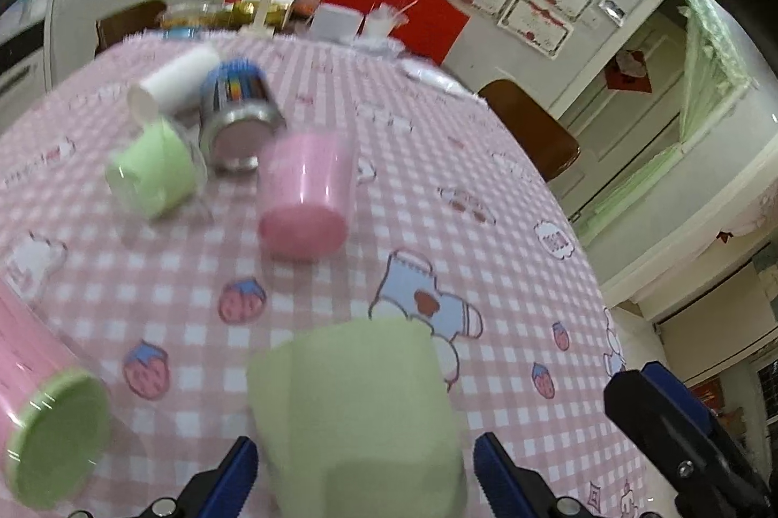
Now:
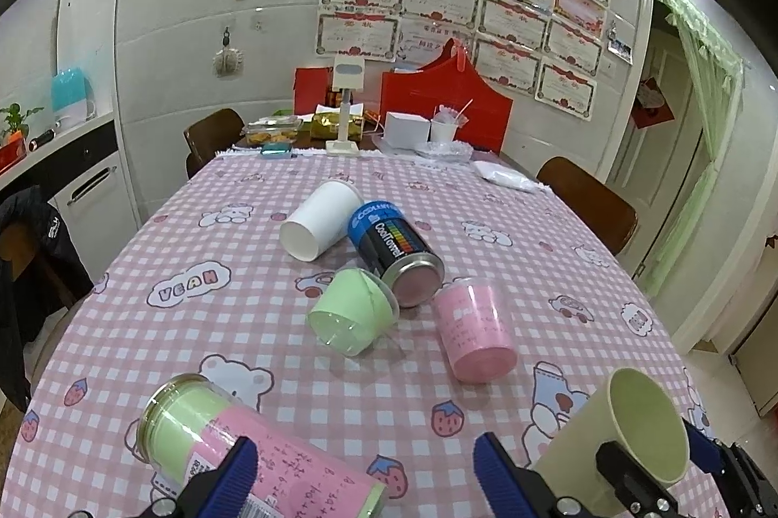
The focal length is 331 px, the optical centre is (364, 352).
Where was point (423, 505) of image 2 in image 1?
[183, 413]
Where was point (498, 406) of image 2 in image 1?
[321, 292]
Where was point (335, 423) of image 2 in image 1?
[106, 300]
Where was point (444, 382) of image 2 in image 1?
[251, 255]
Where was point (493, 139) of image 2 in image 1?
[437, 48]
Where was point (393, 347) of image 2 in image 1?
[202, 213]
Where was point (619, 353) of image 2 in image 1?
[522, 266]
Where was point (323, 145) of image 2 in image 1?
[236, 30]
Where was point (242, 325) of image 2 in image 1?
[60, 199]
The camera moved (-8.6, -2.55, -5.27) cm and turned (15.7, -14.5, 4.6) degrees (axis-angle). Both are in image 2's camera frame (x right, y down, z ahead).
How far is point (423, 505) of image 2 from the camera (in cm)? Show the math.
In image 1: (183, 413)
Lens distortion: too large to triangulate
Estimated depth: about 19.8 cm
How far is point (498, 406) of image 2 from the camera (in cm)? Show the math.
In image 1: (321, 292)
Lens distortion: too large to triangulate
Estimated depth: about 25.4 cm
